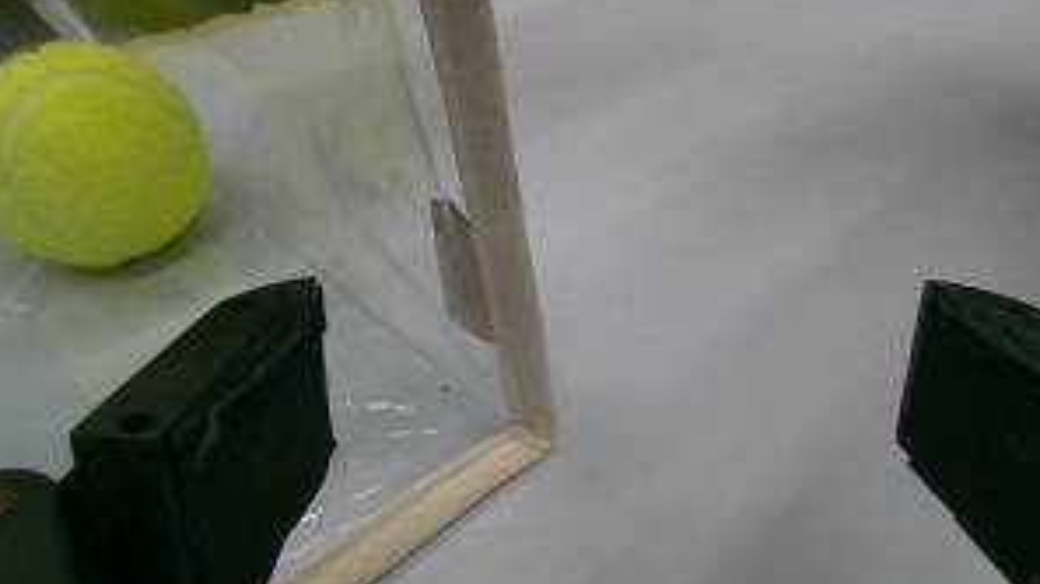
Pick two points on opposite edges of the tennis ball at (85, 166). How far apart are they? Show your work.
Physical span ≈ 6.5 cm
Edge pixels: (45, 44), (118, 263)
Span in pixels = √((118 - 45)² + (263 - 44)²) = 231 px
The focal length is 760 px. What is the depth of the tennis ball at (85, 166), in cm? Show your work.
Distance = focal length · physical span / span in pixels = 760 · 6.5 / 231 = 21.4 cm
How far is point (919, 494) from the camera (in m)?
0.17
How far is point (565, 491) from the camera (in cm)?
17.3
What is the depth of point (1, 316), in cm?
22.5
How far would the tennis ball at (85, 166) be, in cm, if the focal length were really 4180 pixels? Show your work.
Distance = focal length · physical span / span in pixels = 4180 · 6.5 / 231 = 117.6 cm
